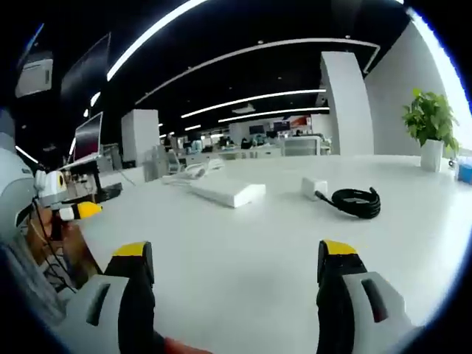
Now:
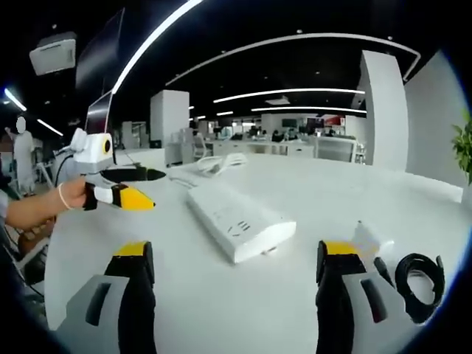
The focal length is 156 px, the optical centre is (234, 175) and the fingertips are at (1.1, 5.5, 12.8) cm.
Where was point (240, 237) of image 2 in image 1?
[234, 191]
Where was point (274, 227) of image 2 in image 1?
[253, 186]
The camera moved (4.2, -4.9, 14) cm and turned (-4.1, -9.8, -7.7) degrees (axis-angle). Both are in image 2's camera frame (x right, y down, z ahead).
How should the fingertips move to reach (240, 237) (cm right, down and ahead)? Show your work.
In image 1: (234, 191)
Lens distortion: small
Without the rotation = (234, 191) rotated by (4.1, 9.8, 7.7) degrees = (259, 182)
Parallax in y = 182 − 237 = -55 px
Pixels from centre = 182 − 175 = 7 px
Depth = (focal length × move down − pixels from centre × move ahead) / parallax = (156 × (-4.9) − 7 × 14) / (-55) = (-764.4 − 98) / (-55) = -862.4 / (-55) = 15.7 cm
Right of the camera ≈ 0.6 cm
Down from the camera ≈ 6.5 cm
Offset = (right, down, depth) − fingertips = (0.6, 6.5, 15.7) − (1.1, 5.5, 12.8) = (-0.5, 1.0, 2.9) cm
Is that point where the fingertips would close? no
